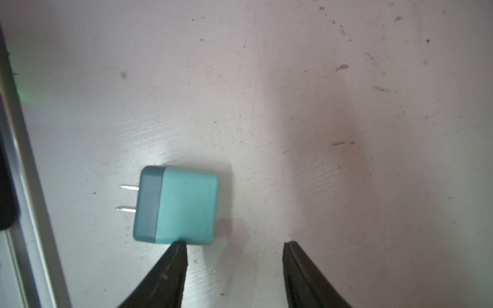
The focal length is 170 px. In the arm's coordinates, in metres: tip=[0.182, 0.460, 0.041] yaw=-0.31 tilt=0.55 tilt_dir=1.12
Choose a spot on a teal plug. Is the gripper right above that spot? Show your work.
Teal plug: pixel (183, 205)
Where the gripper would land: (237, 234)
Error right in the image ~ -0.033 m
Error up in the image ~ 0.023 m
Image right, in the arm's axes = (cos(yaw), sin(yaw)) = (cos(-0.31), sin(-0.31)) = (0.952, -0.305)
Image up, in the arm's axes = (-sin(yaw), cos(yaw)) = (0.305, 0.952)
Move = error right * image right + error up * image up = -0.033 * (0.952, -0.305) + 0.023 * (0.305, 0.952) = (-0.024, 0.032) m
New position = tip + move = (0.182, 0.460) + (-0.024, 0.032) = (0.158, 0.492) m
Distance to move = sqrt((-0.024)**2 + 0.032**2) = 0.040 m
Lined up (within 0.02 m)? 0.040 >= 0.02, so no
